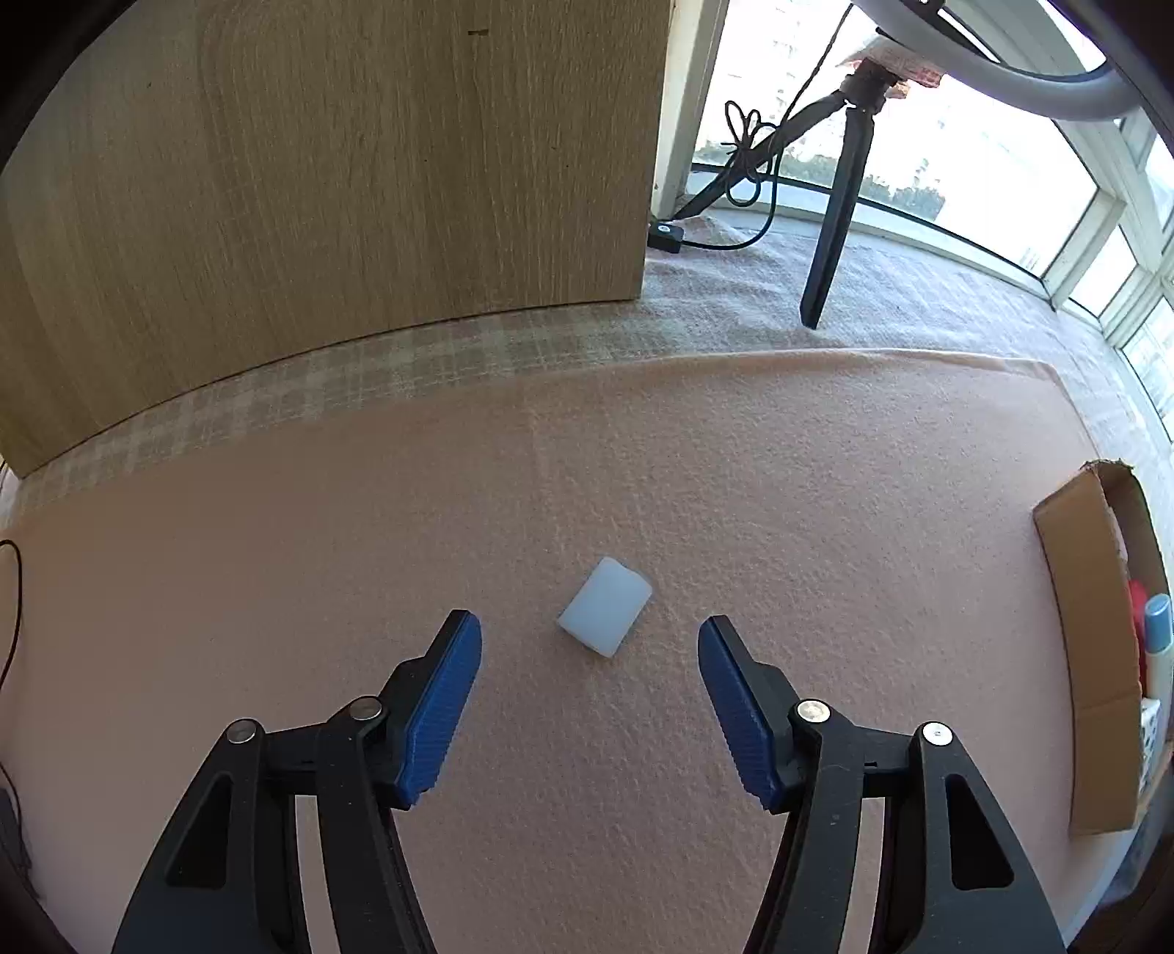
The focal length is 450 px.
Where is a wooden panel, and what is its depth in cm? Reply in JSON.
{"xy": [330, 161], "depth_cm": 14.1}
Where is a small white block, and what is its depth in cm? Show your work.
Location: (604, 615)
Opposite edges: (581, 643), (630, 569)
Span in the image = sqrt((630 - 581)^2 + (643 - 569)^2) = 89 px
Physical span: about 3.2 cm
Depth = focal length * physical span / span in the image = 450 * 3.2 / 89 = 16.2 cm
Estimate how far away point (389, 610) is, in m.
0.155
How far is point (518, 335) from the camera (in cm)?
22.9
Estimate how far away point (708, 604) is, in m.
0.166
